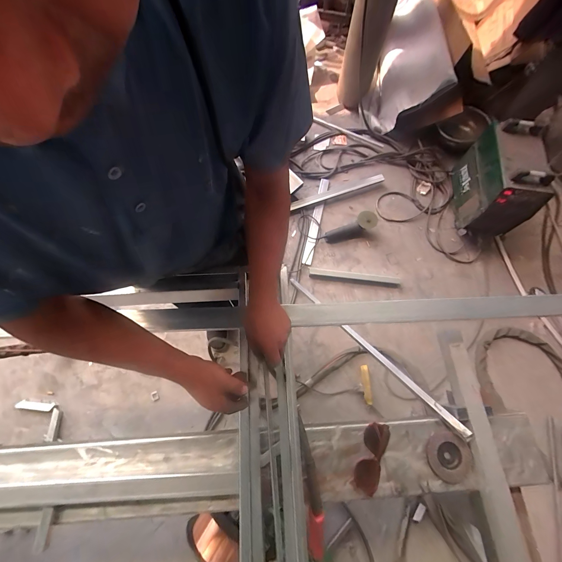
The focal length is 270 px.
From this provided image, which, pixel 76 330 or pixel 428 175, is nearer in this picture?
pixel 76 330

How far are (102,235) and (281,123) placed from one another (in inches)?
9.57

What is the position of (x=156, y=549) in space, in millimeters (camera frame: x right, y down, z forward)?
(-547, 1181, 1168)

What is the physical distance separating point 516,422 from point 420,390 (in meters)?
0.21

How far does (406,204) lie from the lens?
1.75 metres

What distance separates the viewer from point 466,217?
1627mm

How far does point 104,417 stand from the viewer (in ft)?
4.04

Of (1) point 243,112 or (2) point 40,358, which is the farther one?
(2) point 40,358

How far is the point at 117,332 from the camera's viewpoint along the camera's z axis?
402 millimetres

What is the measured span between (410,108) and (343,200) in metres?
0.74

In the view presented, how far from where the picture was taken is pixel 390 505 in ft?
3.79

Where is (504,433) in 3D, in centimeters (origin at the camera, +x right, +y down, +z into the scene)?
(52.6, 35.8, 62.5)

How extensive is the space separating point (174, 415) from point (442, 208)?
1973 mm

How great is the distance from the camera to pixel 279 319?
502 mm

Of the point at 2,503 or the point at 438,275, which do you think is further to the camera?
the point at 438,275

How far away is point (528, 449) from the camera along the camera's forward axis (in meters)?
0.63

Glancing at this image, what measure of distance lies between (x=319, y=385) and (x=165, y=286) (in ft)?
3.29

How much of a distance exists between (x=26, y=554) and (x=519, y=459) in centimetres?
185.6

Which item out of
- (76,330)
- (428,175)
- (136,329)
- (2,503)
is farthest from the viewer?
(428,175)

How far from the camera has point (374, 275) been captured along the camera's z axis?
5.015 feet

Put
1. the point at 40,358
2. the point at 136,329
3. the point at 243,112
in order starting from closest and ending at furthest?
the point at 243,112 → the point at 136,329 → the point at 40,358

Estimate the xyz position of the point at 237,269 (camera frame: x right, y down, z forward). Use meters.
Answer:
(-0.108, -0.029, 0.653)

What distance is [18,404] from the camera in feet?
4.12
